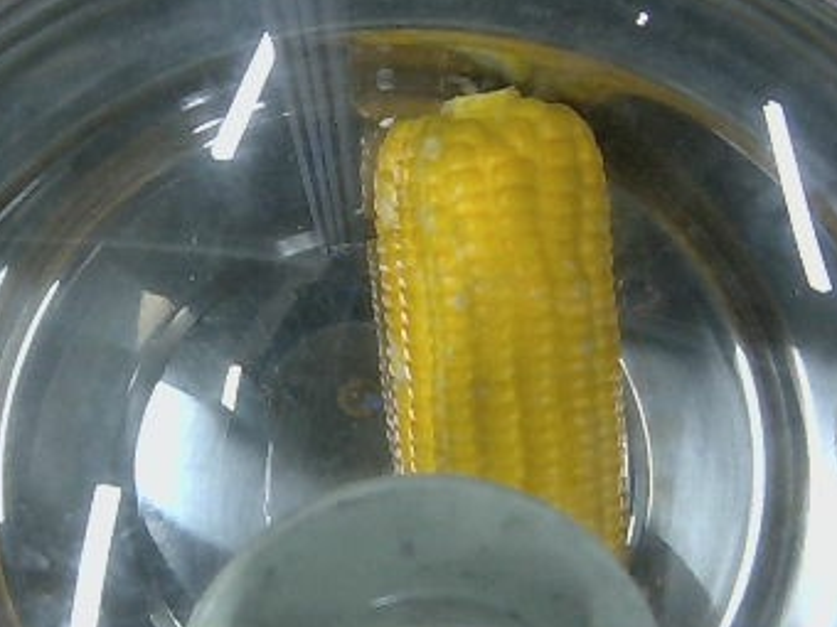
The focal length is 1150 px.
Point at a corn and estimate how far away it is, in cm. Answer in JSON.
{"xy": [493, 212], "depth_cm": 22.5}
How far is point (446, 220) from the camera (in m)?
0.227
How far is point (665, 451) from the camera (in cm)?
26.7
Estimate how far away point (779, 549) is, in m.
0.250
